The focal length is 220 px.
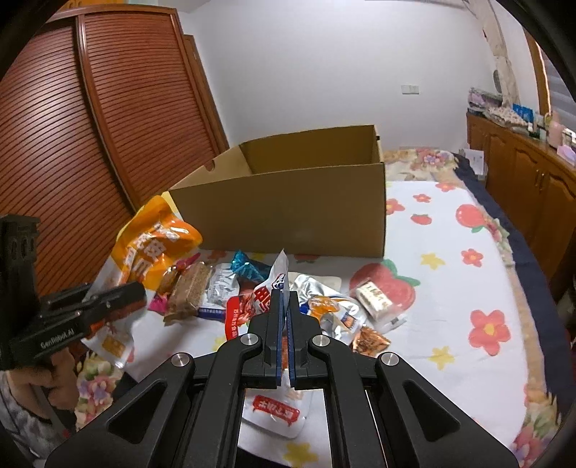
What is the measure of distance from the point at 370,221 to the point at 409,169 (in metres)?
1.074

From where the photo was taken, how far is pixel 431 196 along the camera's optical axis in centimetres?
33.8

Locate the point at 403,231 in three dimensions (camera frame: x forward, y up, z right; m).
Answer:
(0.287, 0.010, 0.175)

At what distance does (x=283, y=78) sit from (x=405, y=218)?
2073mm

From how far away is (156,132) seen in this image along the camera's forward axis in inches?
34.62

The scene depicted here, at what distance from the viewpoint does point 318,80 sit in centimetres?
165.6

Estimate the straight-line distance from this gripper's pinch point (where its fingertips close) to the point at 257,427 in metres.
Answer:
0.124

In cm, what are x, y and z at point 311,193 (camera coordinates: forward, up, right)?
(23.3, 4.8, 3.1)

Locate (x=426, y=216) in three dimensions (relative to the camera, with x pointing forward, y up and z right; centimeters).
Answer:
(29.7, 3.4, 22.9)

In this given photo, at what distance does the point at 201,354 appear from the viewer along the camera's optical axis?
0.208 m

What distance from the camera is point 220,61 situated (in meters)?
1.714

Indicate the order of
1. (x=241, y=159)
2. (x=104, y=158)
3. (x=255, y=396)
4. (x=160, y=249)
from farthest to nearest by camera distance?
(x=104, y=158)
(x=241, y=159)
(x=160, y=249)
(x=255, y=396)

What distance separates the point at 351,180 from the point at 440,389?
0.701 feet

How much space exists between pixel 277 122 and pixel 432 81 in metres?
1.624

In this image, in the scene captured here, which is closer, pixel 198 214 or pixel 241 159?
pixel 198 214

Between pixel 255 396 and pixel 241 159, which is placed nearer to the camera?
pixel 255 396

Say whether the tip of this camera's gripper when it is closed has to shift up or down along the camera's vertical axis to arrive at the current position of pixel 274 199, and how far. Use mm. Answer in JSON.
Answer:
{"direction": "up", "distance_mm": 82}

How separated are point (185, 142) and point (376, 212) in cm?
118.7

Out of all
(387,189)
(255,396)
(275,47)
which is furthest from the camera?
(275,47)

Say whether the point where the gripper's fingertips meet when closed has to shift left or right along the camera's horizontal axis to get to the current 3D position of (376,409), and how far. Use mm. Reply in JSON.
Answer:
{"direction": "right", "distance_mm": 32}

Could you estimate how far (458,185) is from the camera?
80.1 cm

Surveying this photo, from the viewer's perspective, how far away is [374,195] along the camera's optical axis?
0.689 feet

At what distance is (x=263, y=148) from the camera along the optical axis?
1.521ft

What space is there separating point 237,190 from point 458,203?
0.368 meters

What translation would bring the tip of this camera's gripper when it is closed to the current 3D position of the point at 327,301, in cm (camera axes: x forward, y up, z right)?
(7.0, -2.3, 4.1)

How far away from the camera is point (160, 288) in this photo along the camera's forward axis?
0.899ft

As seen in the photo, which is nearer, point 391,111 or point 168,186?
point 168,186
